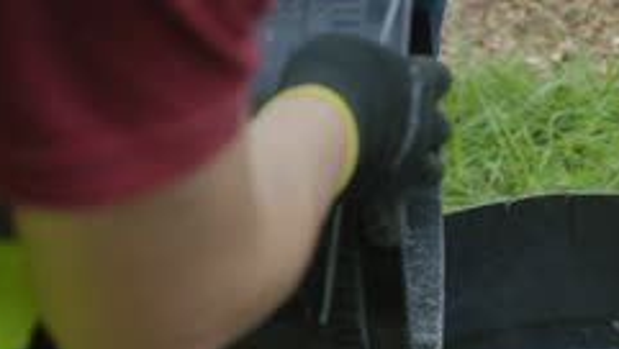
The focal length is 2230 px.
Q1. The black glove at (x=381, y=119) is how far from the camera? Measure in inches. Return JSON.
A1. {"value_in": 60.2}

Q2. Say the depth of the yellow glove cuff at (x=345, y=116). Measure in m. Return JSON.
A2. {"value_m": 1.486}

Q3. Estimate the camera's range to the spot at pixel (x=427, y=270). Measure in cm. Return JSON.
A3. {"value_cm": 189.4}

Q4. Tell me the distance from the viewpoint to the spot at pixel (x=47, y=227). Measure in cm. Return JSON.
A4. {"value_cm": 129.5}

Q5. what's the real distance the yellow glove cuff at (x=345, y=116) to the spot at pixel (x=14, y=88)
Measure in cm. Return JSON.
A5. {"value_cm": 28.1}

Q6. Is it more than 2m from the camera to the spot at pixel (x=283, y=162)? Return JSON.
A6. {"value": false}

